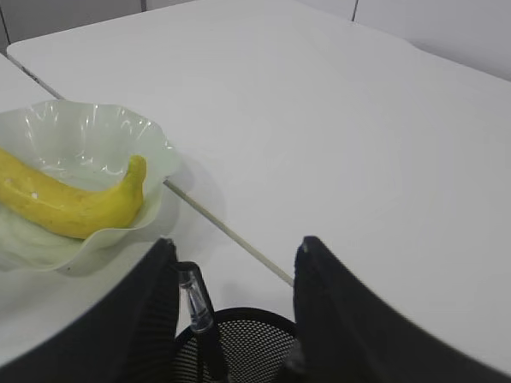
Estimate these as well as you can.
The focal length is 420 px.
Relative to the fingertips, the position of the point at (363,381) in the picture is lower.
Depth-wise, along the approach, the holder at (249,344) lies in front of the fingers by 6.1 centimeters.
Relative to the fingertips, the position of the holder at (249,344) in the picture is lower.
